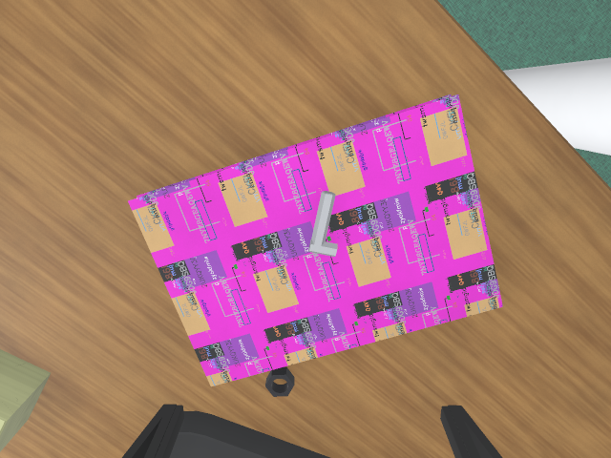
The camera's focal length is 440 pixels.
camera distance: the nut at <277, 387> less than the hex key at <323, 226>?
Nope
How much more distant than the book at <377, 227> is the surface at <540, 364>?
1.9 inches
I need to know if the surface at <552, 152> is closer than 23 inches to the camera.
Yep
Roughly how far is the nut at <277, 387> from the surface at <53, 114> in the actual scene?
9.8 inches
